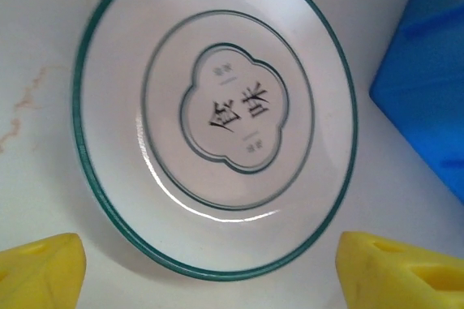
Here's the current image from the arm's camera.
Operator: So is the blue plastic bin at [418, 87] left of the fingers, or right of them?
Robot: right
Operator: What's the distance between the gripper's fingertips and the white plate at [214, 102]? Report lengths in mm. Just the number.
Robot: 100
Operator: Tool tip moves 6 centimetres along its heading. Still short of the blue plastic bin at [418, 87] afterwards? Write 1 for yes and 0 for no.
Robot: 1
